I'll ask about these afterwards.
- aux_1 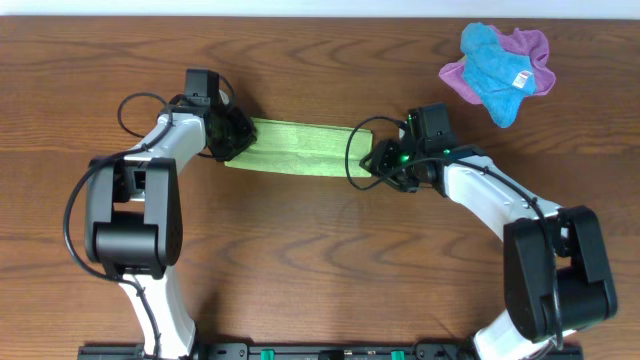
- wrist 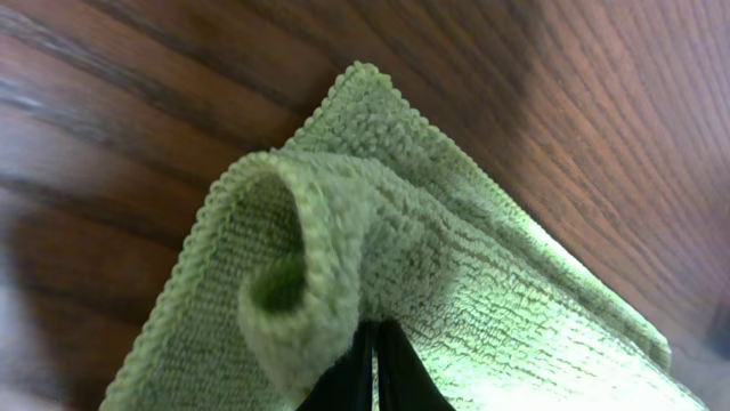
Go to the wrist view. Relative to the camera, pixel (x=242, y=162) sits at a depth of seven centimetres.
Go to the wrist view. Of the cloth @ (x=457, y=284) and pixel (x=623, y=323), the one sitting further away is pixel (x=623, y=323).
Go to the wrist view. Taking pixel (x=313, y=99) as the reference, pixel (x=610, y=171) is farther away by six centimetres.
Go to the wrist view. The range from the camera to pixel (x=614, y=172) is fourteen centimetres.
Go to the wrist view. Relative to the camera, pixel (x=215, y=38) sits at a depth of six centimetres.
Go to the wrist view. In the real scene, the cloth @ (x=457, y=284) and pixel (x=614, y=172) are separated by eight centimetres, point to point.
